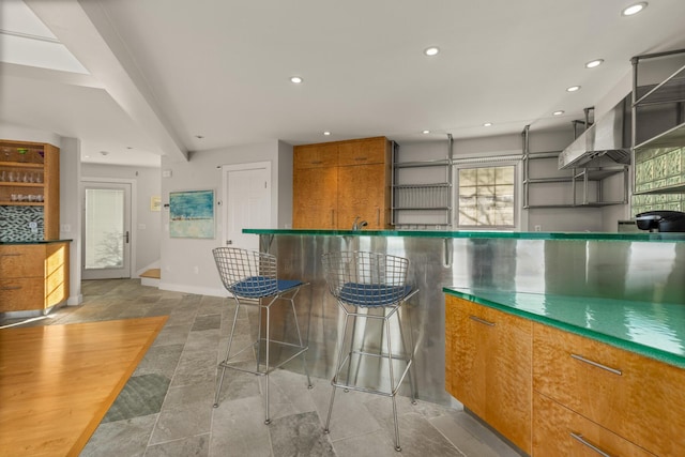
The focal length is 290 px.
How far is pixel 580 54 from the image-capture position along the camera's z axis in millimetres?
2383

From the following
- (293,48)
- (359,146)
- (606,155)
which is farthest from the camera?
(359,146)

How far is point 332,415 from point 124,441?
1182mm

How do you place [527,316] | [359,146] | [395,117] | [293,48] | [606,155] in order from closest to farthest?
[527,316], [293,48], [606,155], [395,117], [359,146]

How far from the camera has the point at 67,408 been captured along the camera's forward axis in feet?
6.40

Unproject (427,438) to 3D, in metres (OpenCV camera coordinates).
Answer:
(0.49, 1.20, 1.68)

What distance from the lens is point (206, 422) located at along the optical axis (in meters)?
1.82

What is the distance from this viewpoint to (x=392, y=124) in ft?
13.3

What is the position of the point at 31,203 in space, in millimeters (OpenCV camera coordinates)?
(-4430, -351, 4188)

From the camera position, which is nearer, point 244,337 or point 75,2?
point 75,2

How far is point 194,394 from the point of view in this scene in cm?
212

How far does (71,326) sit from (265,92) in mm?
3652

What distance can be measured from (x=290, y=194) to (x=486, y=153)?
3.23 metres

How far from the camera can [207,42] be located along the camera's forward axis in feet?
7.33

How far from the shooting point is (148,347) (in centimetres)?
296

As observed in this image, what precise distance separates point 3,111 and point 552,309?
5.86 m

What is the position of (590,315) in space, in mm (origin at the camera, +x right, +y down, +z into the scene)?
(1068, 374, 1267)

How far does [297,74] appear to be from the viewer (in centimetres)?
272

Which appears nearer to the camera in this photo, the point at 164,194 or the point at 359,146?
the point at 359,146

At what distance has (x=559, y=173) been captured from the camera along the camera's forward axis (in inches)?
166

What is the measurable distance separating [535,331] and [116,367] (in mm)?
3145

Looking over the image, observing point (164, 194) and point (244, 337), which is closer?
point (244, 337)

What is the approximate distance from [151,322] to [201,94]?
9.34 ft
